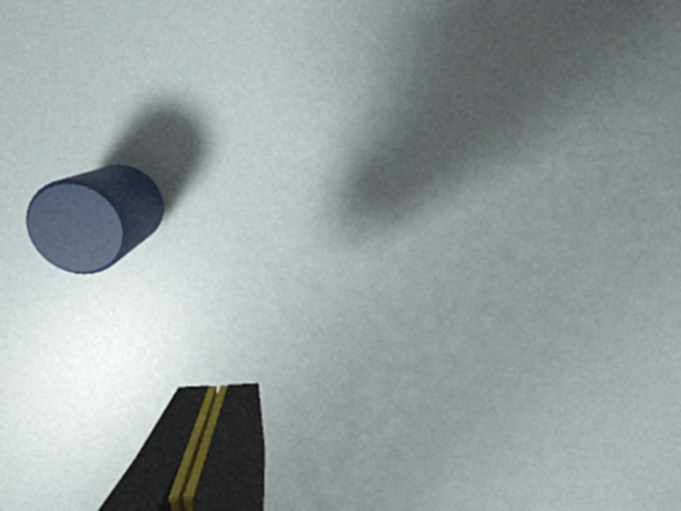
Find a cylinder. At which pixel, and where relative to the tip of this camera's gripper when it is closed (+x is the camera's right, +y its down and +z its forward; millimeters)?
(93, 217), offset (-40, -51, 16)

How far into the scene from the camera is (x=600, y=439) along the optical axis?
0.211 meters

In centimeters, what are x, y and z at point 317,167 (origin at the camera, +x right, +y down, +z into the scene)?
(-0.8, -3.2, 16.7)

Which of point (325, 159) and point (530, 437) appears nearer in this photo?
point (325, 159)

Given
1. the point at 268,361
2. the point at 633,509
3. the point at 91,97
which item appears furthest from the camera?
the point at 633,509

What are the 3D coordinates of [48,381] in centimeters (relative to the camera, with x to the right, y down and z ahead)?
(-11.6, 5.0, 18.6)

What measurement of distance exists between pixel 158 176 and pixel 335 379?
10.5 cm

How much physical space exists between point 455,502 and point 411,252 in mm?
124

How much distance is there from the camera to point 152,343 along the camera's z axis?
0.184 metres

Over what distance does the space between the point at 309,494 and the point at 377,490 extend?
0.101 feet

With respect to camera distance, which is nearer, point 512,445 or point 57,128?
point 57,128

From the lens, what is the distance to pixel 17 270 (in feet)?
0.566

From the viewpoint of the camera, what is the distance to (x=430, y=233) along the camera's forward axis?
0.177 metres

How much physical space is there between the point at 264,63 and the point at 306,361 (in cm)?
11.3

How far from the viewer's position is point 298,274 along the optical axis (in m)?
0.179

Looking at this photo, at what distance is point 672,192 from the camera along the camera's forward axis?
0.584 feet

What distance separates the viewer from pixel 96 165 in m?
0.163

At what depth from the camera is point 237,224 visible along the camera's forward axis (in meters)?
0.172
